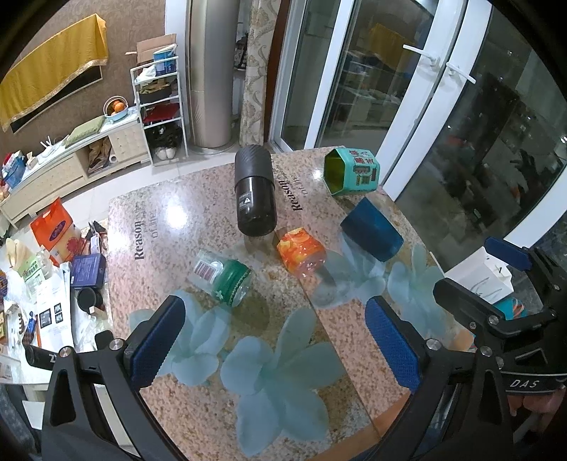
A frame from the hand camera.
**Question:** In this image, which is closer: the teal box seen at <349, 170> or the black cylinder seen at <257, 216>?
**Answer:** black cylinder

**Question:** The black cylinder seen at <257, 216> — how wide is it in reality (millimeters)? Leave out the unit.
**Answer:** 67

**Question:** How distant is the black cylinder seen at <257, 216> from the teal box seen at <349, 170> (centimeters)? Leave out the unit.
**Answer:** 20.4

